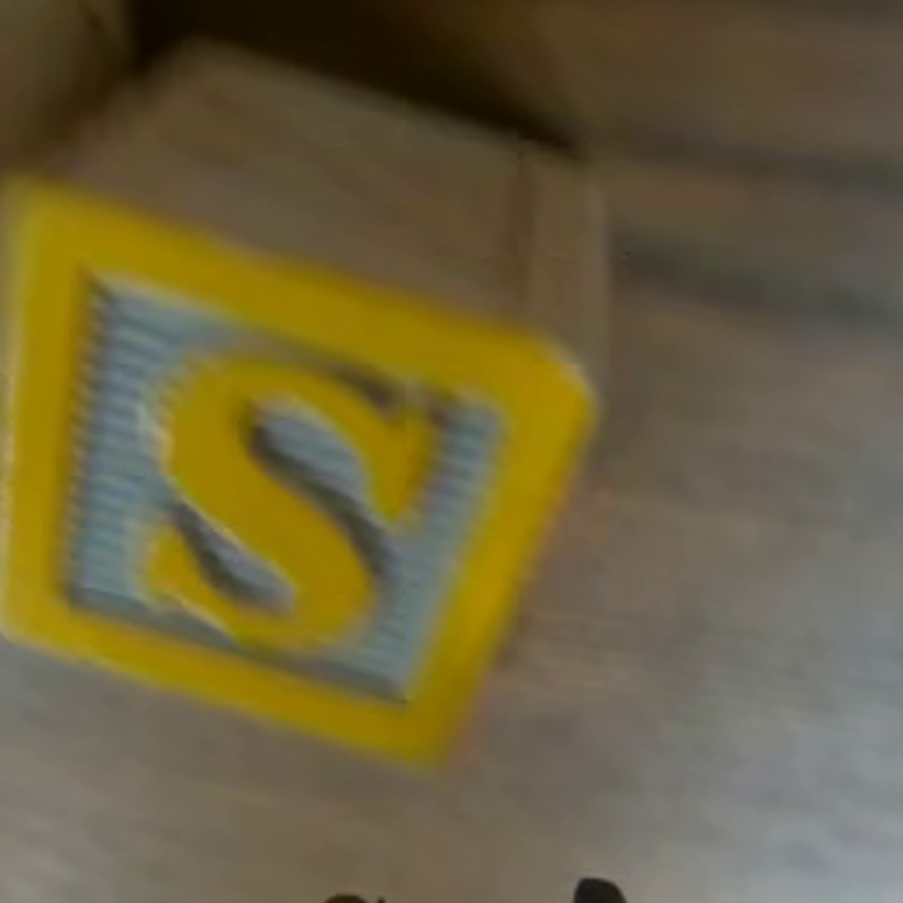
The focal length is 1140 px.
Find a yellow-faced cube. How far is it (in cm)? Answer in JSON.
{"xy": [302, 267], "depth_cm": 5.6}
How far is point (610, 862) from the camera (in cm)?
12.2
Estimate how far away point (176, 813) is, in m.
0.128
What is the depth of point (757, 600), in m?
0.099
